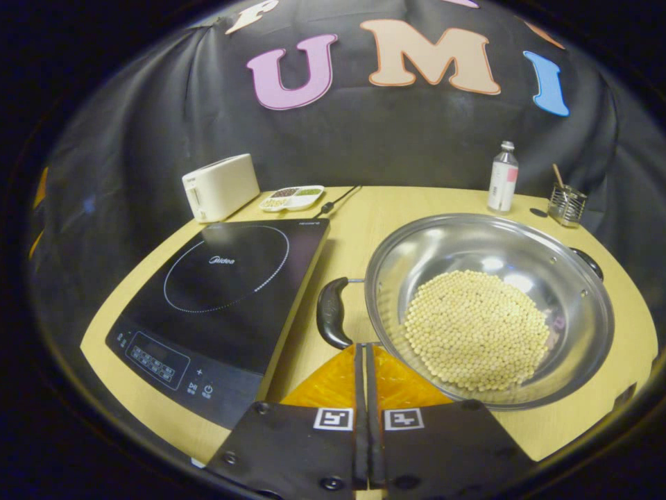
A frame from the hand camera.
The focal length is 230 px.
How far off is the white toaster at (220,186) from whoever took this picture?
Answer: About 50.8 centimetres.
The pot at (489,309) — depth?
Answer: About 20.1 centimetres.
Depth-wise, how much farther is the divided dish at (292,198) than the bottle at (503,177)?
Answer: About 22.0 centimetres.
